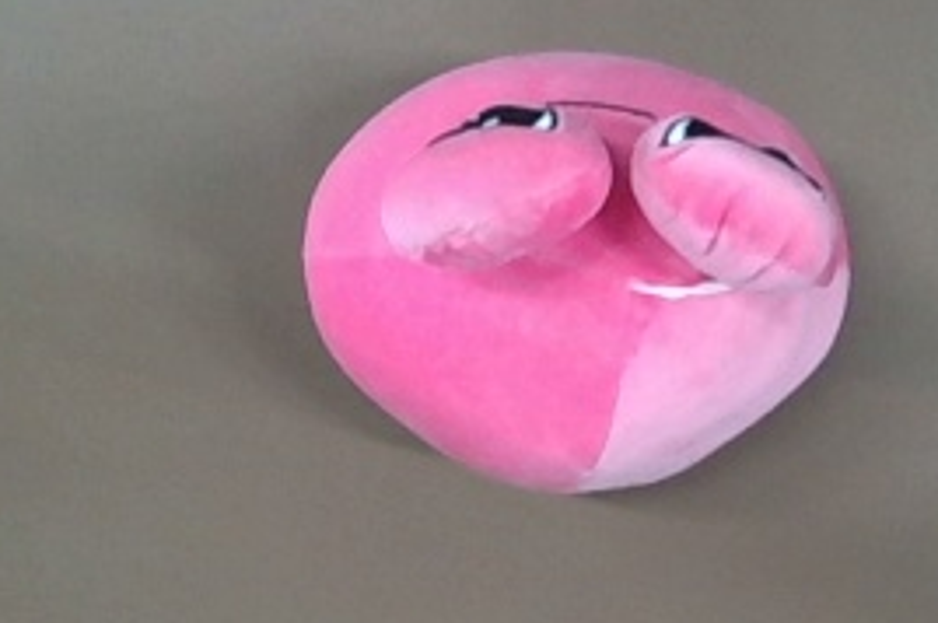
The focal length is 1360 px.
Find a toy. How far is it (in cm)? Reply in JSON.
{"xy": [579, 253], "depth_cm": 38.5}
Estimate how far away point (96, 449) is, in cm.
55.7
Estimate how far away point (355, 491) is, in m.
0.56
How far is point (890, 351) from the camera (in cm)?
53.7
